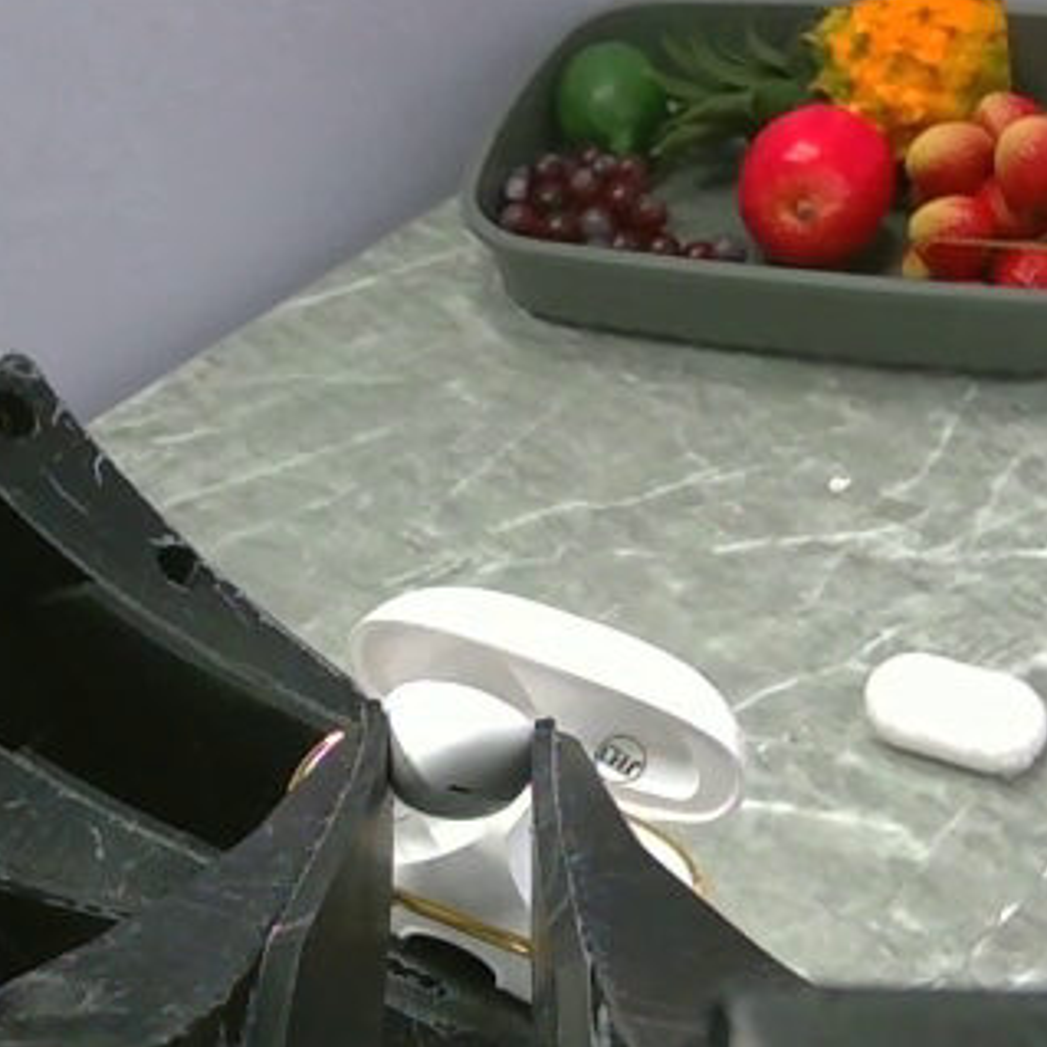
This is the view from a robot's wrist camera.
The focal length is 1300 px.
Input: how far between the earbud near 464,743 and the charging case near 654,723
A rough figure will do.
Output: approx 0.03m
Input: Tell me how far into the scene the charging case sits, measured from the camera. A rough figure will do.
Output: Roughly 0.16m from the viewpoint.
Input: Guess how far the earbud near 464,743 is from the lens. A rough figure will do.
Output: I'd say 0.14m.
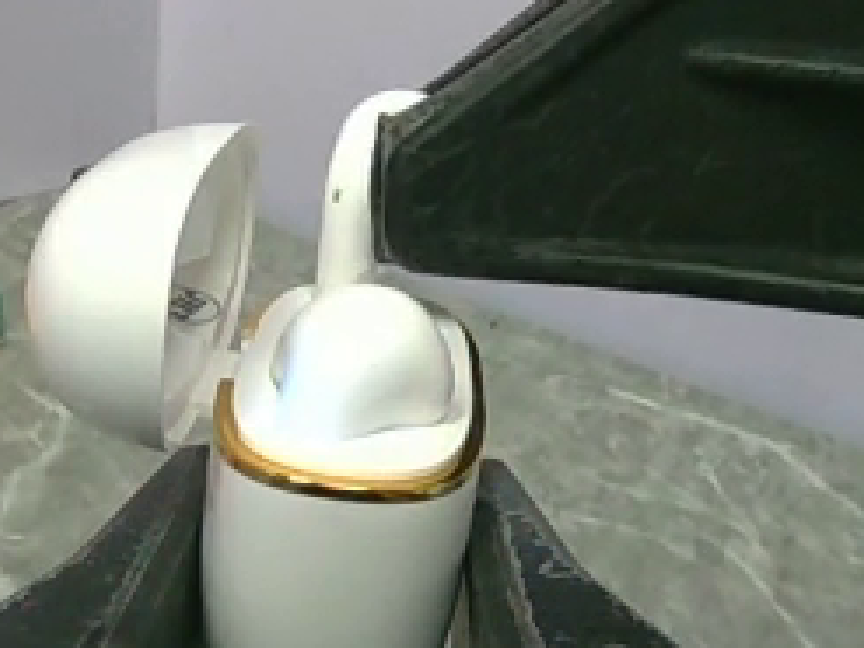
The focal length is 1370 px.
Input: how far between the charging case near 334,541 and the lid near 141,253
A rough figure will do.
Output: approx 0.03m
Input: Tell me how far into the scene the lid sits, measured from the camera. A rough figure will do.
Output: Roughly 0.12m from the viewpoint.
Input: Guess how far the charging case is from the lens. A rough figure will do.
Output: I'd say 0.10m.
